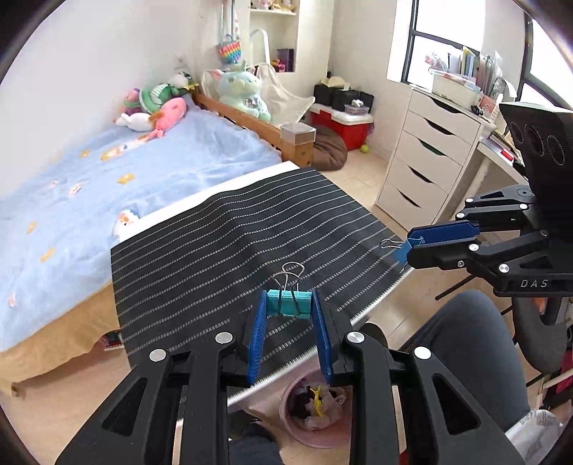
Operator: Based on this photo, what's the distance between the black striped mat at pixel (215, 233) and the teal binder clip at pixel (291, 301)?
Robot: Around 24.0 centimeters
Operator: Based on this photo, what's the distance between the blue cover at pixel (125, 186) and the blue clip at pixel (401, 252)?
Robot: Around 73.6 centimeters
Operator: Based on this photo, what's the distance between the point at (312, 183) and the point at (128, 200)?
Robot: Around 47.6 centimeters
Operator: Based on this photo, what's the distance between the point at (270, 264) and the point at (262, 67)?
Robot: Around 138.8 centimeters
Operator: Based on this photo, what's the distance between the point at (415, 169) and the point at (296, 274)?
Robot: Around 88.0 centimeters
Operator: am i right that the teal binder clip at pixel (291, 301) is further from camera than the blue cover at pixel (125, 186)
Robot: No
